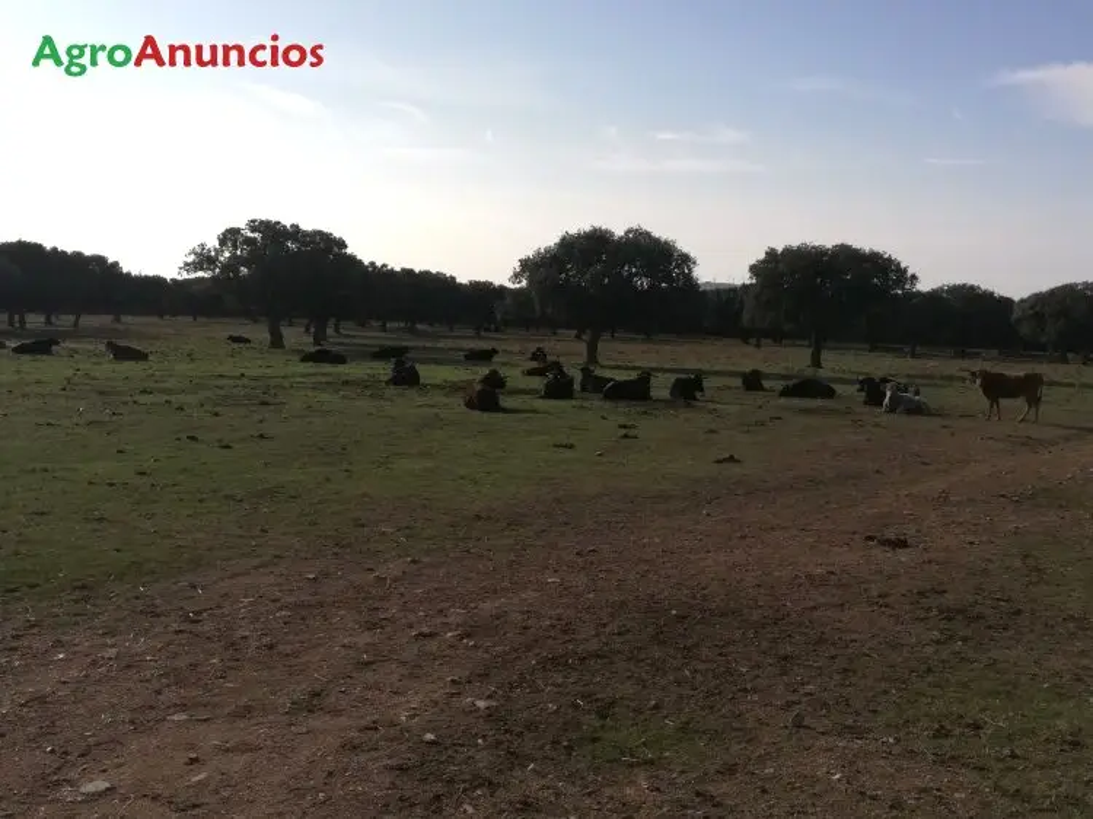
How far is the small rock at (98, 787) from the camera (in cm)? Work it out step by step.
Edges: (78, 791), (113, 785)
True size ≈ 20.3 cm
Size in the image = √((113 − 78)² + (791 − 785)²) = 36 px
Focal length ≈ 1020 px
Distance from the camera = focal length × true size / size in the image = 1020 × 20.3 / 36 = 575.2 cm
